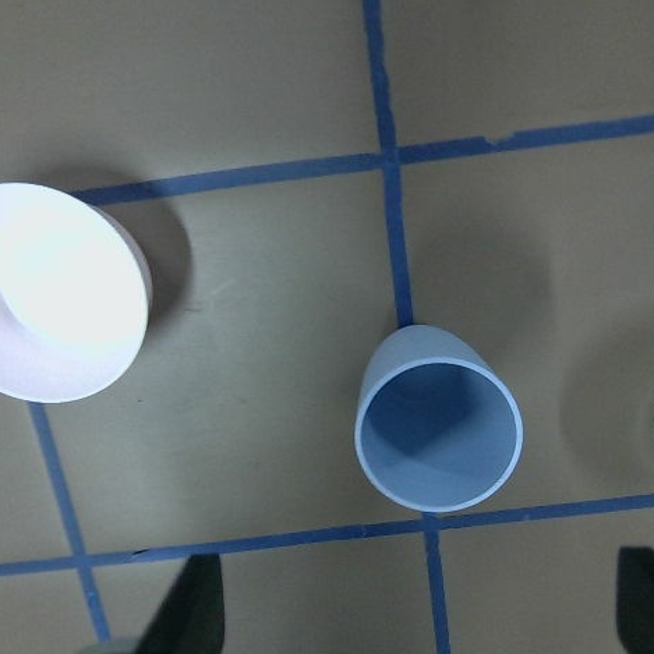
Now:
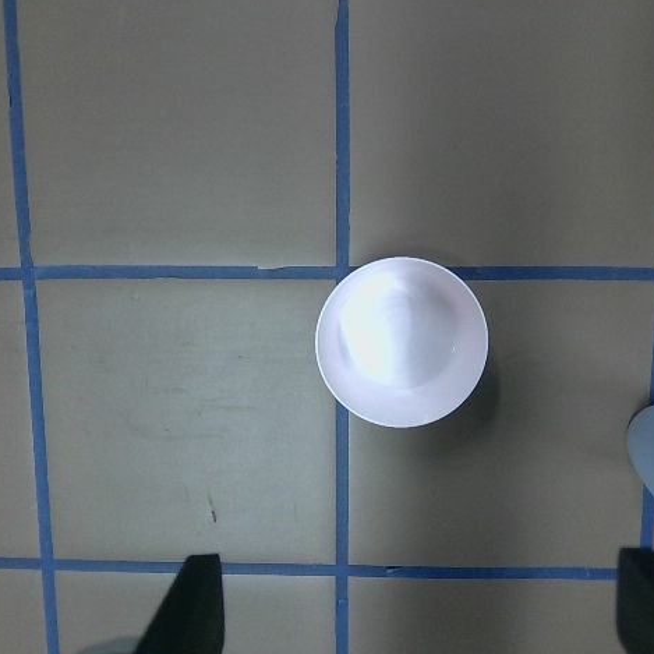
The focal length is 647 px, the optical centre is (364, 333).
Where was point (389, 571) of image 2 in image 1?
[137, 555]
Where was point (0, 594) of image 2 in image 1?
out of view
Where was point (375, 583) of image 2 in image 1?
[124, 571]
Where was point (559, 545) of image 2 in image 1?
[325, 503]
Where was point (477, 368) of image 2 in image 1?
[138, 318]
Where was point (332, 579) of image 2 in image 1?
[74, 572]
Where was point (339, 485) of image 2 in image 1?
[53, 470]
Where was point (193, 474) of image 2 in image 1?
out of view
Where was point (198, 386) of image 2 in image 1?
out of view
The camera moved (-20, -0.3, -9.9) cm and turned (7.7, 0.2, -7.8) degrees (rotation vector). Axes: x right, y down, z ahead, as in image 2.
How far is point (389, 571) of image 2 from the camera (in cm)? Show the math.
Same point in image 1: (137, 555)
Lens distortion: small
With the camera's turn undone = (137, 555) rotated by (-7.7, -0.2, 7.8) degrees = (86, 622)
Parallax in x = 86 − 389 = -303 px
Pixels from centre = 86 − 364 = -278 px
Depth = (focal length × move right − pixels from centre × move ahead) / parallax = (647 × (-20) − (-278) × (-9.9)) / (-303) = (-12940 − 2752.2) / (-303) = -15692.2 / (-303) = 51.8 cm
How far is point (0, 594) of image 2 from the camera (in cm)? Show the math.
Same point in image 1: out of view, so can't triangulate
Depth by eye ≈ 53.0 cm
